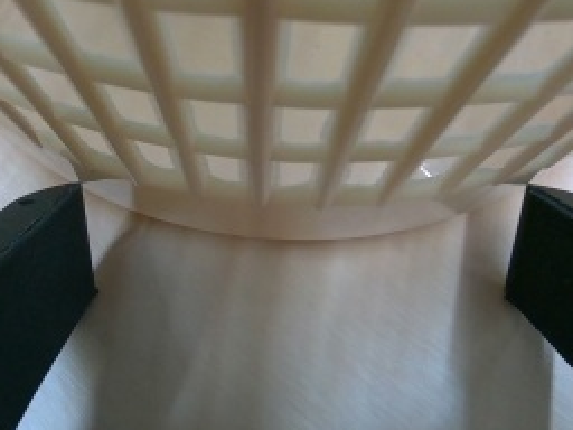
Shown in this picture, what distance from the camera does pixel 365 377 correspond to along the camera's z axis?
4.37 inches

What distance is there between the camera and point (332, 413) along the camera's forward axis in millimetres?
107

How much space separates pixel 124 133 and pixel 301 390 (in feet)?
0.223

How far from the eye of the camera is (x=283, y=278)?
0.376 feet

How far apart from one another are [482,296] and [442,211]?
0.027m

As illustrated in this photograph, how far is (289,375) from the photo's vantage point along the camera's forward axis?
0.110 m

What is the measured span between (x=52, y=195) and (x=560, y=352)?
0.094m

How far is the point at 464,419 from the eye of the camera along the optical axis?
10.8 cm

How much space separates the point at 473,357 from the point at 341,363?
0.030 meters

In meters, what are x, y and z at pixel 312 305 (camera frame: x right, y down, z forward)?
(0.006, 0.022, 0.117)

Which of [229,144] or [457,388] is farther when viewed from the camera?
[457,388]

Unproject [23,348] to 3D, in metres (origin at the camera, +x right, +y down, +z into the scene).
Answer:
(-0.039, 0.020, 0.070)

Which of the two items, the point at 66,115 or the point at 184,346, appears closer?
the point at 66,115

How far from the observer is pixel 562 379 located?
10.4 centimetres

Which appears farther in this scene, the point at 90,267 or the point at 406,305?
the point at 406,305

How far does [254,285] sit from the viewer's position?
11.5 cm

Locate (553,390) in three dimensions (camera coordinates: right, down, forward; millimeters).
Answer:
(56, 37, 106)

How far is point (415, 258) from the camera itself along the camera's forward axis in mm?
118

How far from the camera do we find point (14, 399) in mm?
68

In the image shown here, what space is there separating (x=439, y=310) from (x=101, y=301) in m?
0.078

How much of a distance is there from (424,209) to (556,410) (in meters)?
0.052
